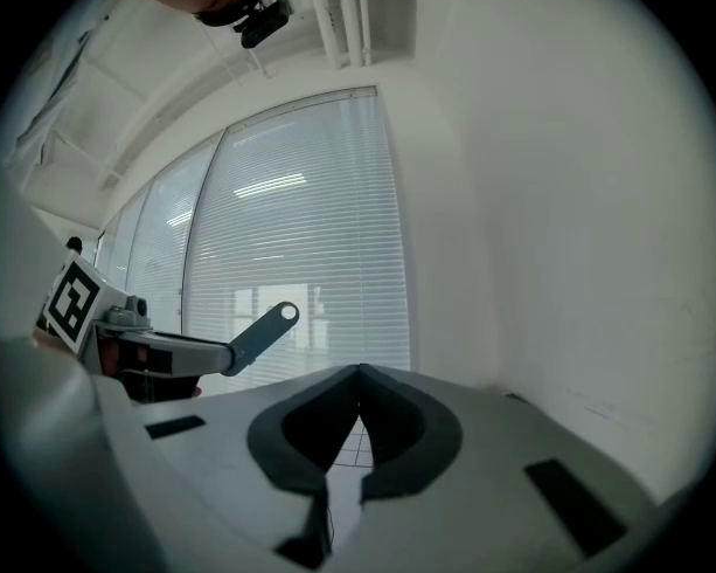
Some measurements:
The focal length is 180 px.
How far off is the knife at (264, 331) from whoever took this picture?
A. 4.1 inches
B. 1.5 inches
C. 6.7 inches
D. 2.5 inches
C
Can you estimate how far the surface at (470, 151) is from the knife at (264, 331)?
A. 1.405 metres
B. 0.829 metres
B
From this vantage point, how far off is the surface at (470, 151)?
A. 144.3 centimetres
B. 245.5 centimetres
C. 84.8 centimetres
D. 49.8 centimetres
D
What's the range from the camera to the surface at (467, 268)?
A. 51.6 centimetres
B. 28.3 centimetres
A
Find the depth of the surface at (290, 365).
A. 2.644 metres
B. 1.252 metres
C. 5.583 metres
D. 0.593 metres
D
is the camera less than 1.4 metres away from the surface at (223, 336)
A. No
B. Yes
B
